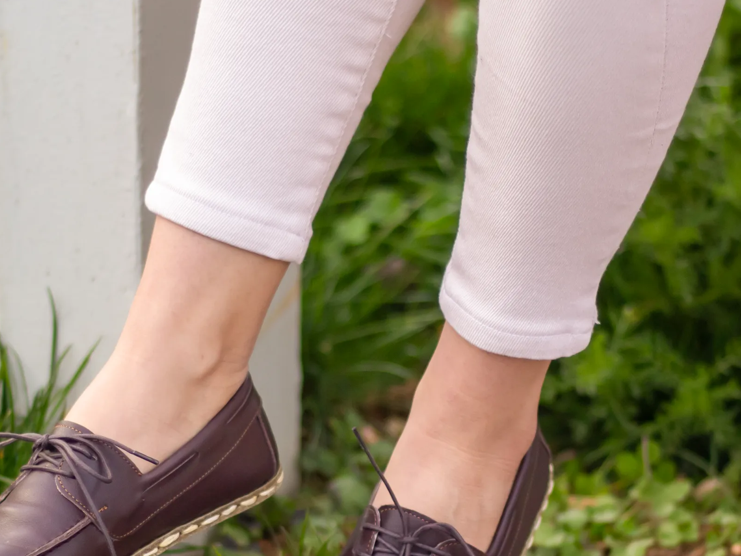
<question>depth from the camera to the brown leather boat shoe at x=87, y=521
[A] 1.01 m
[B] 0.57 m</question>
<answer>[A]</answer>
